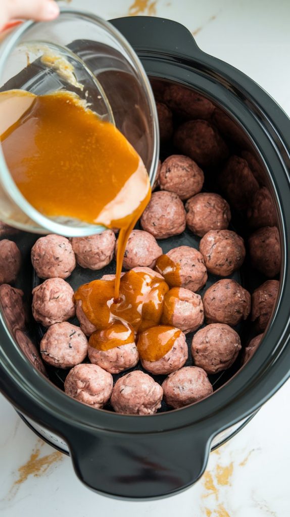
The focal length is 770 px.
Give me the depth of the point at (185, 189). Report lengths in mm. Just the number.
803
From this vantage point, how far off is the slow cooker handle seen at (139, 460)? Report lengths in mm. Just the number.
601
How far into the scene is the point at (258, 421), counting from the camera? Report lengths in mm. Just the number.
789
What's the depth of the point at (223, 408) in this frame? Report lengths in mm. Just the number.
619
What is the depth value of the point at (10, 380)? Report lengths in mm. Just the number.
624
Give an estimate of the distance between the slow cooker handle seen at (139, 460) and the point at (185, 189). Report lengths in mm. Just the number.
310
